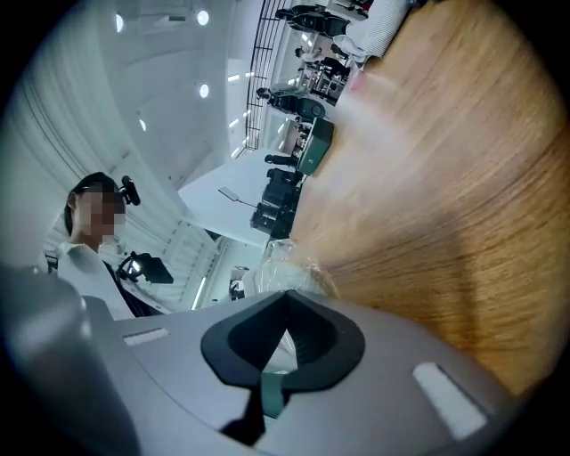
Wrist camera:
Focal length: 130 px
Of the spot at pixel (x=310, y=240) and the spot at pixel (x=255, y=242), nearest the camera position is the spot at pixel (x=310, y=240).
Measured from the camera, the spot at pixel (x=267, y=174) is 337 centimetres away.
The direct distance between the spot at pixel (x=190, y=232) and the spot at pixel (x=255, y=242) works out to 193 centimetres.
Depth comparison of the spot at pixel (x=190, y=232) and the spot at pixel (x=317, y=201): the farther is the spot at pixel (x=190, y=232).
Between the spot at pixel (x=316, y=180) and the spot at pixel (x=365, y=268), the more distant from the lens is the spot at pixel (x=316, y=180).
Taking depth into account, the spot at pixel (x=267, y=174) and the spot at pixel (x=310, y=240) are 335 centimetres apart.
